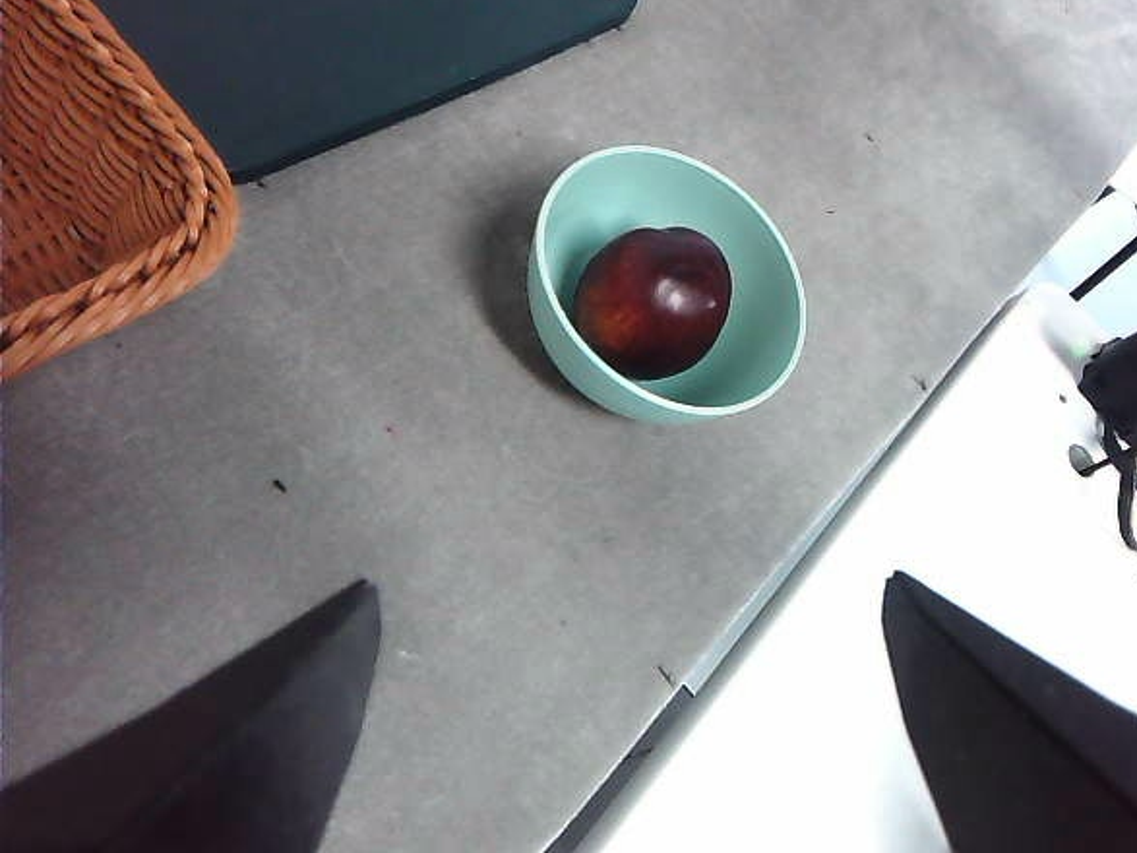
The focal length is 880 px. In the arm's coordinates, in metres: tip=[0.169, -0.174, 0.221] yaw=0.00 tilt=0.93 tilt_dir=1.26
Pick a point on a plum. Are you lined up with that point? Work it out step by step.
Plum: pixel (653, 301)
Where the gripper would land if lowered vertically: (400, 762)
Gap right in the picture ≈ 0.067 m
Gap up in the picture ≈ 0.163 m
Picture right, in the arm's axes = (cos(yaw), sin(yaw)) = (cos(0.00), sin(0.00)) = (1.000, 0.000)
Picture up, in the arm's axes = (-sin(yaw), cos(yaw)) = (0.000, 1.000)
Move = gap right · picture right + gap up · picture up = 0.067 · (1.000, 0.000) + 0.163 · (0.000, 1.000) = (0.067, 0.163) m
Goal = tip + move = (0.169, -0.174) + (0.067, 0.163) = (0.236, -0.011) m
Distance to move = √(0.067² + 0.163²) = 0.176 m
Lined up (within 0.02 m)? 0.176 ≥ 0.02, so no
